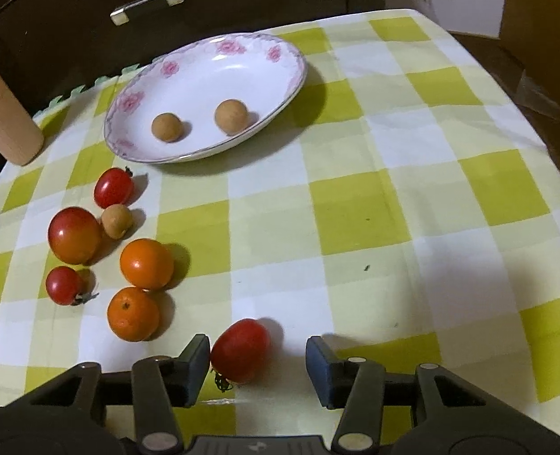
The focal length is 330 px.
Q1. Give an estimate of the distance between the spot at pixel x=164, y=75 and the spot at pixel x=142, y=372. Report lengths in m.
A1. 0.316 meters.

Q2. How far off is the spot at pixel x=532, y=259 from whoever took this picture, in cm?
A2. 16.5 centimeters.

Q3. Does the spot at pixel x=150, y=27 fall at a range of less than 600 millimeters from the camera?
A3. Yep.

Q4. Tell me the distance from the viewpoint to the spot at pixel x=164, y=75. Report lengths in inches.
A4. 12.2 inches.

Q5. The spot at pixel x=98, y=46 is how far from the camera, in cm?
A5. 34.5 centimeters.

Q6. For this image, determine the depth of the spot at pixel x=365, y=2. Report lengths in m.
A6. 0.324 meters.

